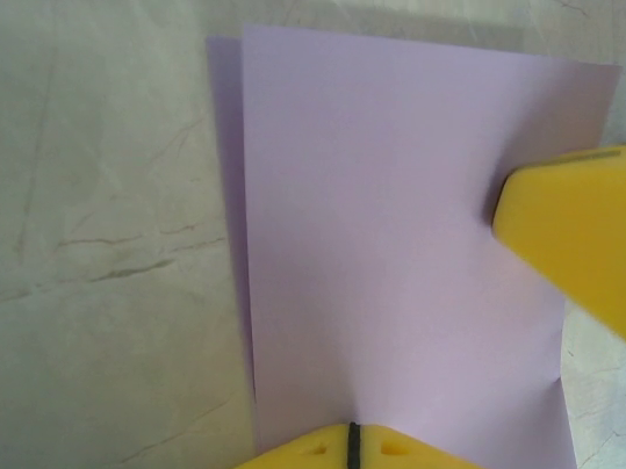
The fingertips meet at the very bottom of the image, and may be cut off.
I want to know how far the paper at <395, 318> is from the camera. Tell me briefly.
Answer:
0.081 meters.
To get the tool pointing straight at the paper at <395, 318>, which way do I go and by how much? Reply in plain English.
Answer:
0.007 meters to the right and 0.031 meters up to line up with the paper at <395, 318>.
